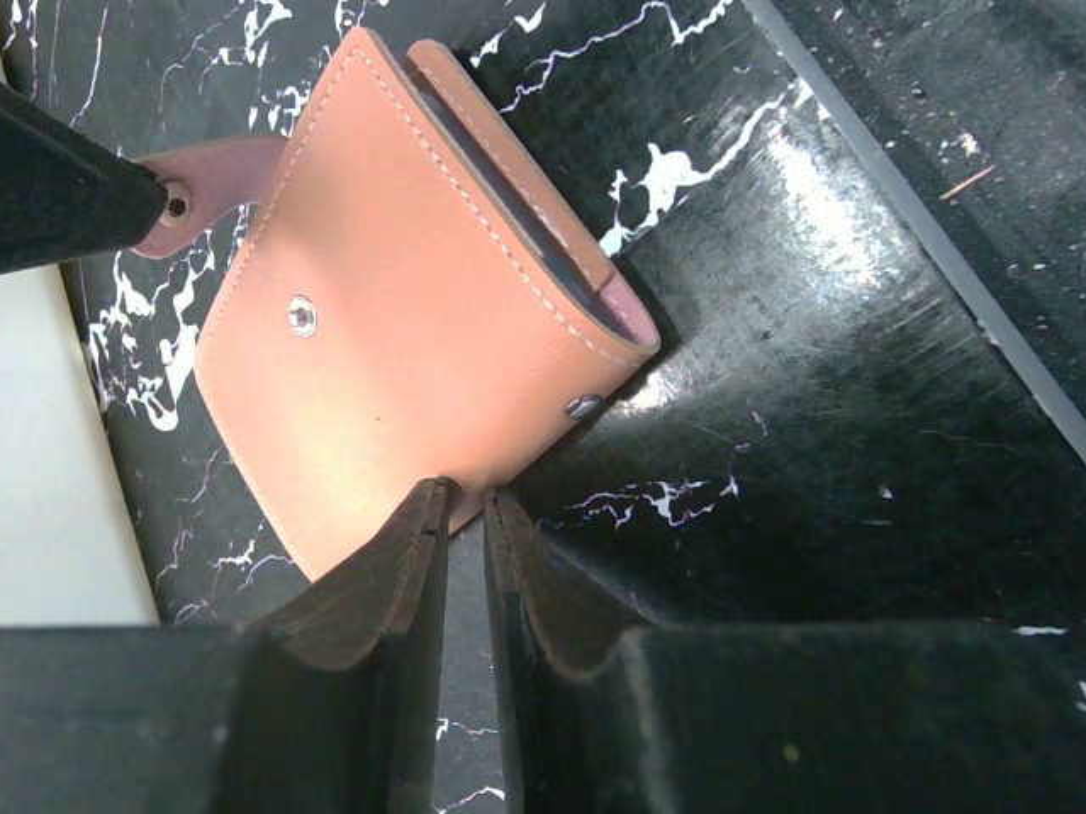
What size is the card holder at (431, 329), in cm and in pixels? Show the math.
Real span ≈ 7.9 cm
Edges: (271, 177), (508, 481)
Apparent span = √((508 - 271)² + (481 - 177)²) = 385 px
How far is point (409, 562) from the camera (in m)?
0.100
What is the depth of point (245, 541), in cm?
22.8
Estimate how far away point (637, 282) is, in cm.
12.3
